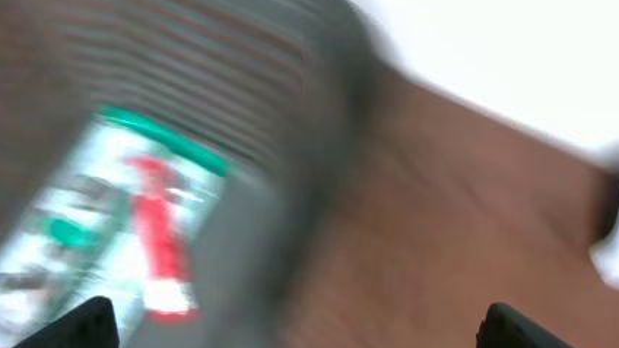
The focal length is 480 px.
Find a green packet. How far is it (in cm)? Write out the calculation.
Pixel: (69, 259)
Endpoints: (9, 234), (136, 326)
Span in the image = sqrt((136 - 9)^2 + (326 - 234)^2) = 157 px
Real span ≈ 14.7 cm
Depth = focal length * real span / span in the image = 480 * 14.7 / 157 = 44.9 cm
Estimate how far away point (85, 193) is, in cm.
45.6
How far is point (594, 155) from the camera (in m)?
0.590
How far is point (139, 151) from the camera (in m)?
0.480
